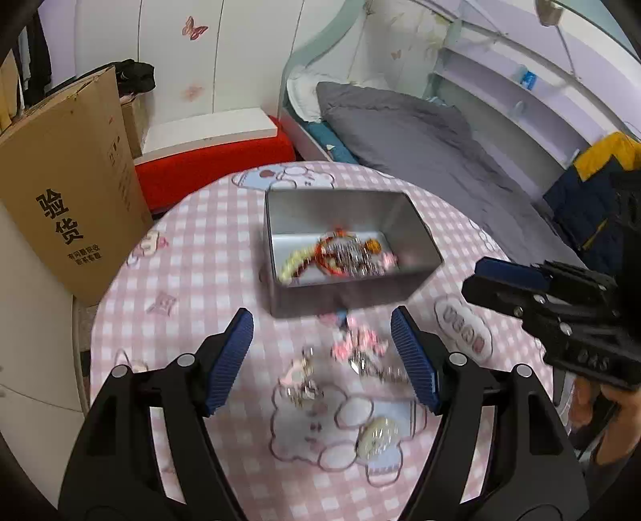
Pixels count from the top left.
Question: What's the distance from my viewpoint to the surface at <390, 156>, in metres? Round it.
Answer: Close to 0.84 metres.

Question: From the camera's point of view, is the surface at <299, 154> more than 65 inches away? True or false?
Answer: False

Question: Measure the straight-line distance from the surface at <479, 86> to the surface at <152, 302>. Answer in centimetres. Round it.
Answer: Looks like 189 centimetres.

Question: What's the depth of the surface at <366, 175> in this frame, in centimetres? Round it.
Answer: Somewhere near 36 centimetres.

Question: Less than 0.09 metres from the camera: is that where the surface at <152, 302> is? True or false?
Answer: False

